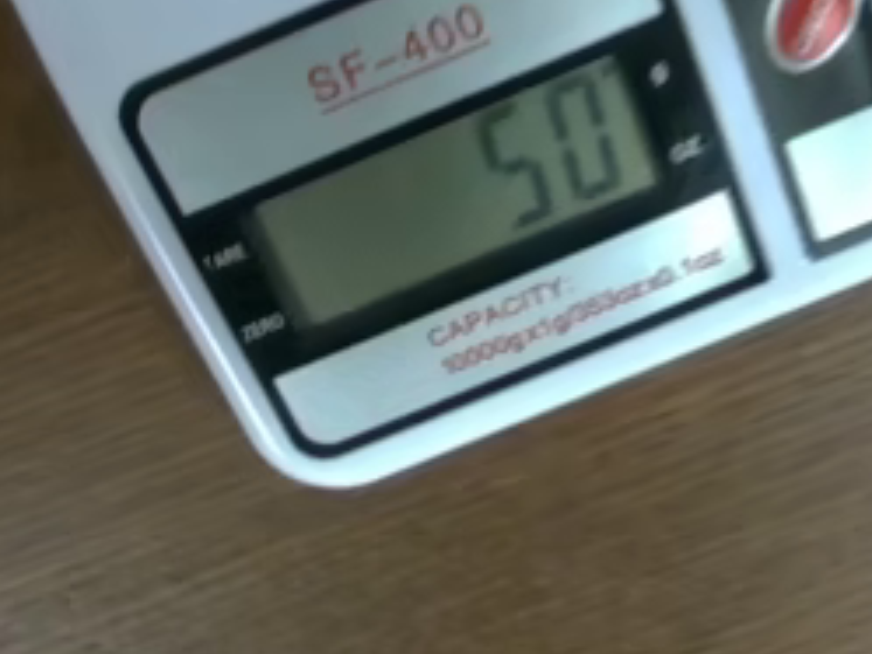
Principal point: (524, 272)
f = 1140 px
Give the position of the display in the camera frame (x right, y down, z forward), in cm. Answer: (0.3, -1.4, 14.5)
